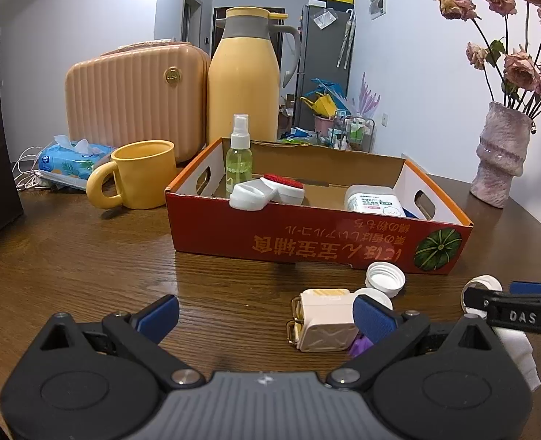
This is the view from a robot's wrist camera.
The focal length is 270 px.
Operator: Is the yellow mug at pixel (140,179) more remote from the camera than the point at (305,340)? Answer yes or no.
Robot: Yes
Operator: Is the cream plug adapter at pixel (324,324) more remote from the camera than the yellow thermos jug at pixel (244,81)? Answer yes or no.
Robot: No
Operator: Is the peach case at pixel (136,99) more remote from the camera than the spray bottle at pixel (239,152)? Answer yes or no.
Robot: Yes
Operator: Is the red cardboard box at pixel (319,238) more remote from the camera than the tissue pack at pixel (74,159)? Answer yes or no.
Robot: No
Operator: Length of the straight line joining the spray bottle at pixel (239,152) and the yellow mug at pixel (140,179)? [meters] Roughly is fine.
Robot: 0.14
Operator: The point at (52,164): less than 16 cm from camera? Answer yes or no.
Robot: No
